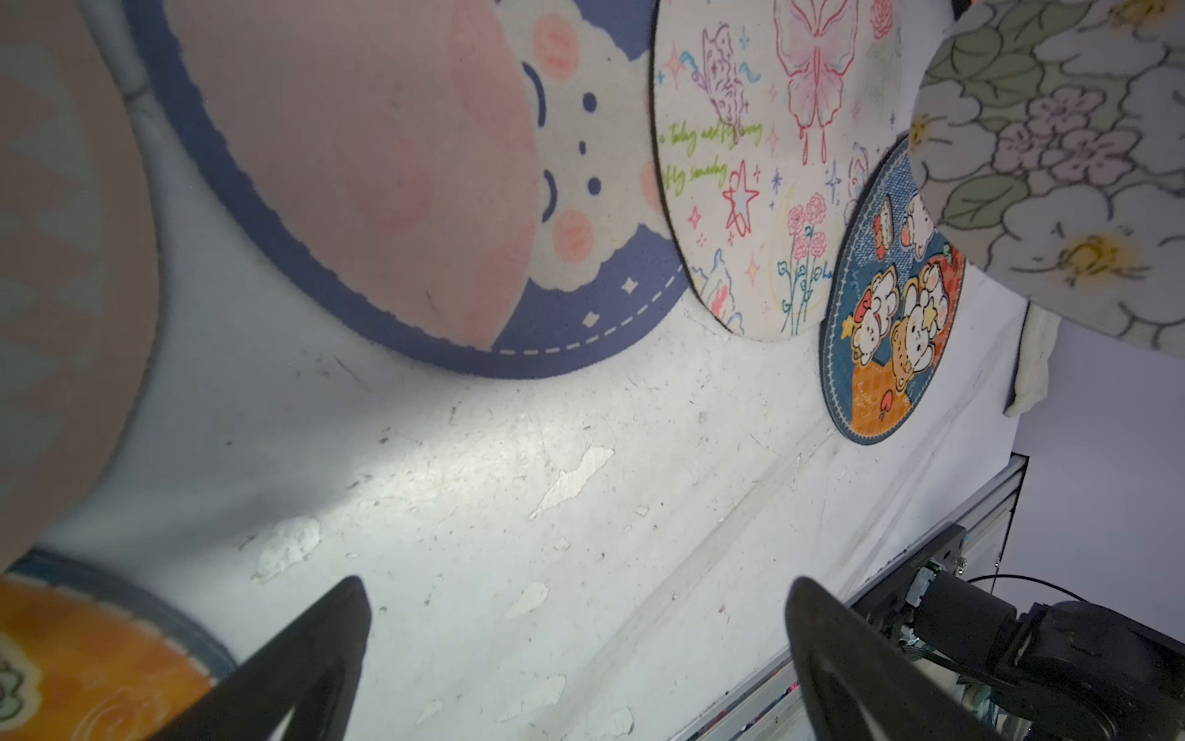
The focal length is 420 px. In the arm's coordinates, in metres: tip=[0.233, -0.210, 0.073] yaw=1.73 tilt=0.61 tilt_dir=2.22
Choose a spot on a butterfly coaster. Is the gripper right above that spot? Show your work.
Butterfly coaster: pixel (763, 168)
Spot straight below the gripper: (501, 495)
Error right in the picture ~ 0.118 m
Error up in the picture ~ 0.110 m
Picture right, in the arm's axes = (cos(yaw), sin(yaw)) = (cos(1.73), sin(1.73)) = (-0.159, 0.987)
Picture up, in the arm's axes = (-sin(yaw), cos(yaw)) = (-0.987, -0.159)
Move = error right * picture right + error up * picture up = 0.118 * (-0.159, 0.987) + 0.110 * (-0.987, -0.159) = (-0.127, 0.099) m
Target = tip + move = (0.233, -0.210) + (-0.127, 0.099) = (0.106, -0.111) m
Distance to move = sqrt((-0.127)**2 + 0.099**2) = 0.161 m
Lined up (within 0.02 m)? 0.161 >= 0.02, so no
